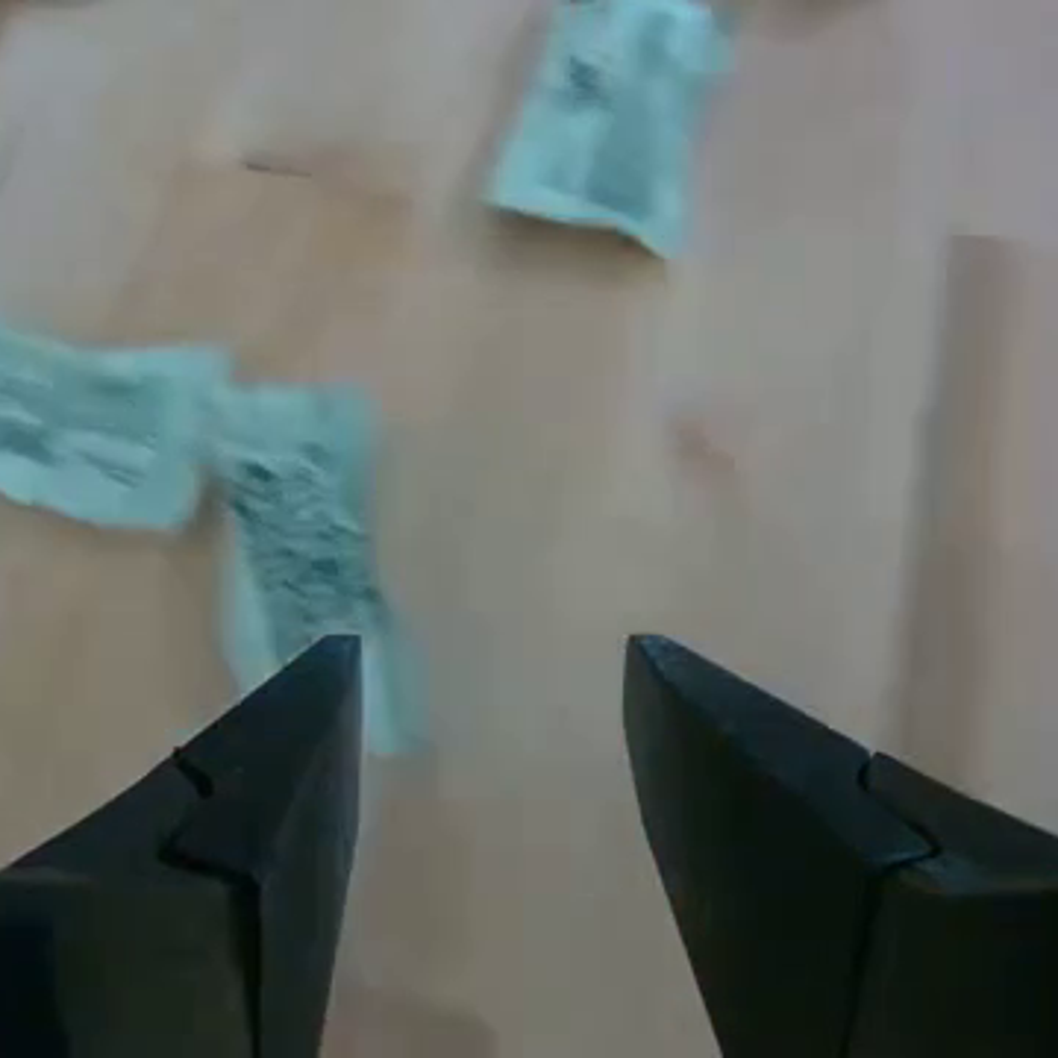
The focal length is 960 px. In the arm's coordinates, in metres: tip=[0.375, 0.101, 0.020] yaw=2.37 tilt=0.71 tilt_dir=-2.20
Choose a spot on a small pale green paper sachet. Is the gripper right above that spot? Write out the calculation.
Small pale green paper sachet: pixel (636, 57)
Going straight down, the gripper lands at: (522, 724)
Gap right in the image ≈ 0.024 m
Gap up in the image ≈ 0.115 m
Image right, in the arm's axes = (cos(yaw), sin(yaw)) = (cos(2.37), sin(2.37)) = (-0.717, 0.697)
Image up, in the arm's axes = (-sin(yaw), cos(yaw)) = (-0.697, -0.717)
Move = gap right * image right + gap up * image up = 0.024 * (-0.717, 0.697) + 0.115 * (-0.697, -0.717) = (-0.097, -0.066) m
Goal = tip + move = (0.375, 0.101) + (-0.097, -0.066) = (0.278, 0.035) m
Distance to move = sqrt((-0.097)^2 + (-0.066)^2) = 0.117 m
Lined up (within 0.02 m)? 0.117 >= 0.02, so no
